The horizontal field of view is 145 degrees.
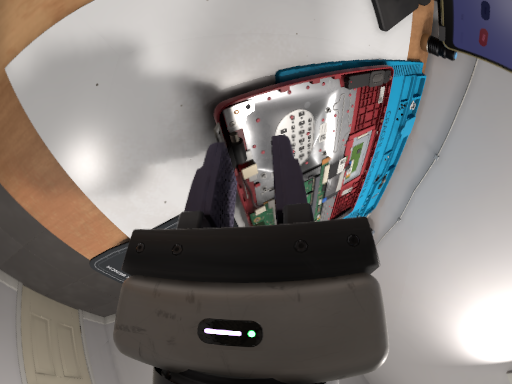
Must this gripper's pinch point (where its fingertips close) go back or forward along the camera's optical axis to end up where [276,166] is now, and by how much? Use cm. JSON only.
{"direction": "back", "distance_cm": 3.3}

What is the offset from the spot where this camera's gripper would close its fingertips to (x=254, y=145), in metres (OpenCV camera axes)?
(0.001, -0.018, 0.033)

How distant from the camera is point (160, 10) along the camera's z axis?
0.235 ft

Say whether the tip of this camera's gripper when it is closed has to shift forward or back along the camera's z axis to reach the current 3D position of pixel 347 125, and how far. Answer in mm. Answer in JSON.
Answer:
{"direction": "forward", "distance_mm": 71}

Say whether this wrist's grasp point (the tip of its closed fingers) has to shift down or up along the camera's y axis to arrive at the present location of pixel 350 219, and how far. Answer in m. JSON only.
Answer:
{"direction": "down", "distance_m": 0.029}

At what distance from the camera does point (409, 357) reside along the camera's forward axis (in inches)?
19.67

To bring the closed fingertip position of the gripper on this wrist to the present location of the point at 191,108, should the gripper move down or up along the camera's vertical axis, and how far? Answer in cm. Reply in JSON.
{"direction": "up", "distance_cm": 3.8}

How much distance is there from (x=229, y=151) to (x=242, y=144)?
12 millimetres

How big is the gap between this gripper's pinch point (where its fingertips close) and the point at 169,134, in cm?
6.3

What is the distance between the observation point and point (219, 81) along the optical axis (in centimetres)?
12.1

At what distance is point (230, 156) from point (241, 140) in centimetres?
1.5

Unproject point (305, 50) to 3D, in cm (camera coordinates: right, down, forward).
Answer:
(3.9, -11.2, 12.9)

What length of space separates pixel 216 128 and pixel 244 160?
0.04 meters

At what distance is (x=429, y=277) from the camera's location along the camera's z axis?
0.38m

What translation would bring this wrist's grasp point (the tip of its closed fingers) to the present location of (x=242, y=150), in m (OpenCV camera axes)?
(-0.008, -0.011, 0.018)

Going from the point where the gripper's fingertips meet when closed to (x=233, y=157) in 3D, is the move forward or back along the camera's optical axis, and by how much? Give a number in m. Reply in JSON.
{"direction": "forward", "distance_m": 0.018}

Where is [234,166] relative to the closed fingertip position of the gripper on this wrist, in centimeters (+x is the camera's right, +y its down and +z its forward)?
(-1.4, 0.1, 2.1)

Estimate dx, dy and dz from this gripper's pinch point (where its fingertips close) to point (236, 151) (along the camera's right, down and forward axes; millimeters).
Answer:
(-12, -10, 16)

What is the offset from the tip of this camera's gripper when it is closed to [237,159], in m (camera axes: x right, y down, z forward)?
(-0.012, -0.005, 0.022)

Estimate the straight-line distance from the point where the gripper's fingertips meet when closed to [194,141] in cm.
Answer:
5.0
